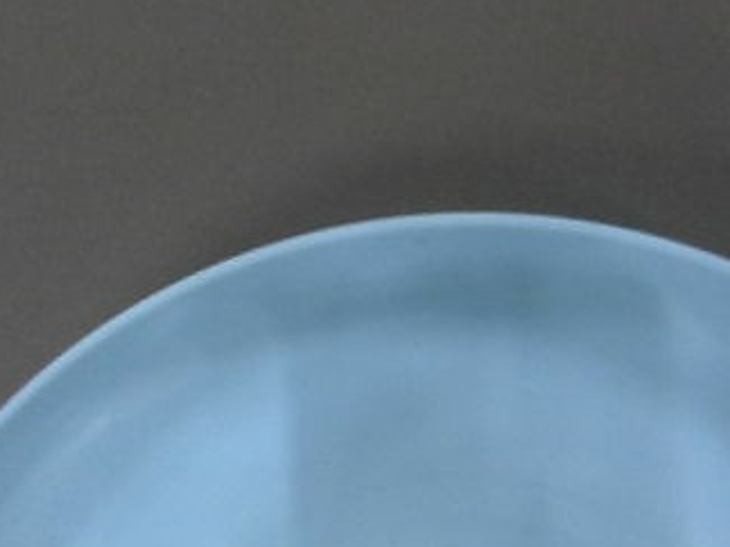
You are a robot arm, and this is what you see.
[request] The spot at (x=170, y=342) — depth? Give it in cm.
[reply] 15.0
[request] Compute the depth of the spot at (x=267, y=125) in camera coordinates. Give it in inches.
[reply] 6.4
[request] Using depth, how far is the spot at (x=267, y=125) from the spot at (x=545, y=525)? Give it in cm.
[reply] 7.5
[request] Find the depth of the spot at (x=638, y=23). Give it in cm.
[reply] 16.2
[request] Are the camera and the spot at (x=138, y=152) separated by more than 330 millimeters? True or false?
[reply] False
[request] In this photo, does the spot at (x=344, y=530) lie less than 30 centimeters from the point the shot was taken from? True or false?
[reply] True
